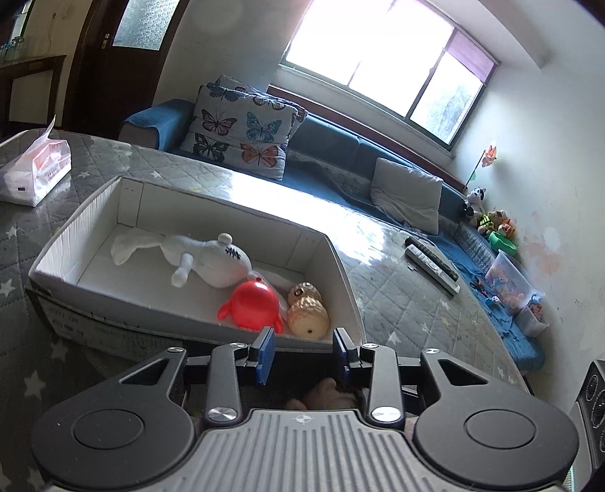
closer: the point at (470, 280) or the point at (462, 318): The point at (462, 318)
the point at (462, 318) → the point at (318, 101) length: 231.1 cm
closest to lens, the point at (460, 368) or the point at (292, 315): The point at (460, 368)
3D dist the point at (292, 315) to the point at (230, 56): 189.9 cm
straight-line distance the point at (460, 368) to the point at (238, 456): 7.3 cm
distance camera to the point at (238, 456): 4.7 cm
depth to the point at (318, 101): 219.1 cm
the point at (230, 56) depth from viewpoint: 143.1 cm
